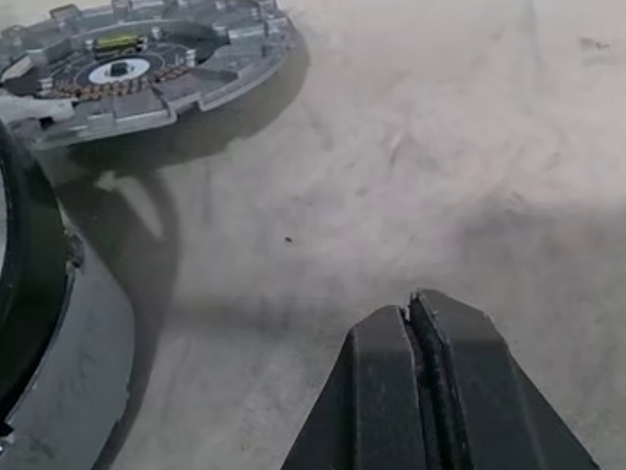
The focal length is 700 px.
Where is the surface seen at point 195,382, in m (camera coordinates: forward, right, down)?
(0.133, -0.022, 0.028)

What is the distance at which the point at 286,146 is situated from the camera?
0.550 ft

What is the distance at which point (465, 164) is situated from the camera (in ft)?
0.497

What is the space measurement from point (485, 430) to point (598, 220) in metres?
0.083

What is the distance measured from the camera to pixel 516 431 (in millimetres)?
66

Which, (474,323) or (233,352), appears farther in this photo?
(233,352)

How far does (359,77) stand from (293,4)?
0.134 feet

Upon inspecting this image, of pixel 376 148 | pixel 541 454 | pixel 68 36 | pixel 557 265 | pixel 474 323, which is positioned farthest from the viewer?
pixel 68 36

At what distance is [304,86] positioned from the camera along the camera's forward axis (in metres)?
0.180

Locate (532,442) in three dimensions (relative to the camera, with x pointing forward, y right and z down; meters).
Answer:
(0.065, 0.021, 0.020)

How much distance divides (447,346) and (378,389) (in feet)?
0.035

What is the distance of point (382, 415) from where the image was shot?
69mm

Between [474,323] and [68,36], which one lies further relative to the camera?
[68,36]

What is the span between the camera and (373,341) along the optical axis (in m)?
0.082

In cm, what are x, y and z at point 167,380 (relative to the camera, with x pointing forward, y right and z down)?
(13.4, -2.8, 2.8)

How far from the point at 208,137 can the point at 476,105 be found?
0.214ft

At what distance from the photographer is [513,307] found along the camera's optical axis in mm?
127

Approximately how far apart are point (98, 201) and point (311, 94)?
5.8 cm

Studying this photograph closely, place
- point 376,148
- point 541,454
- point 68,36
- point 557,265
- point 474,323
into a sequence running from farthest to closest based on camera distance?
point 68,36
point 376,148
point 557,265
point 474,323
point 541,454

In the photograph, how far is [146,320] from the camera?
5.70 inches

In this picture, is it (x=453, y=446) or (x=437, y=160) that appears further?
(x=437, y=160)

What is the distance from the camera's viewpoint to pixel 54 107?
0.494 ft

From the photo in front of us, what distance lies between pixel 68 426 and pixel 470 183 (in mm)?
91
